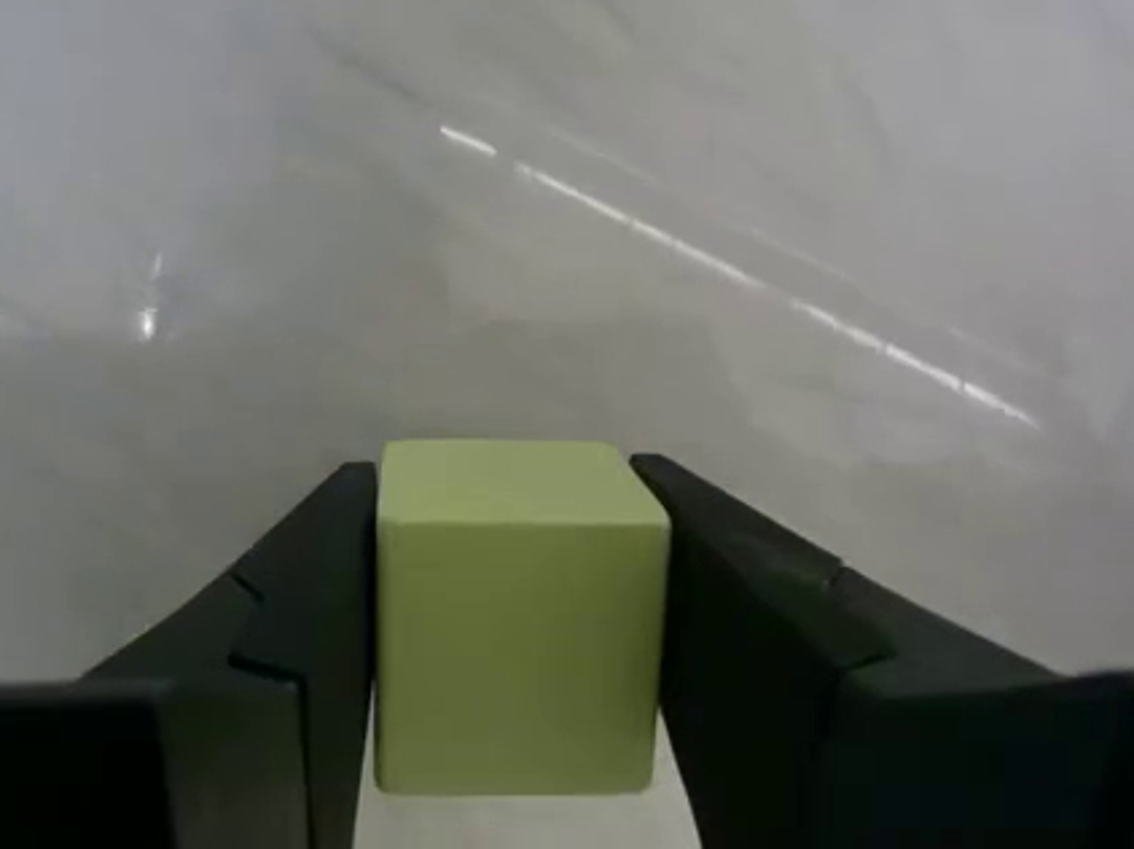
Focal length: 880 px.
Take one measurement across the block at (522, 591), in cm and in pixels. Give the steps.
Real size ≈ 3.9 cm
Edge pixels: (522, 441), (522, 793)
Size in the image = 793 − 441 = 352 px
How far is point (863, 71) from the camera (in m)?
0.125
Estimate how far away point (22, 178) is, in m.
0.117
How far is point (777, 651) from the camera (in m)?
0.071
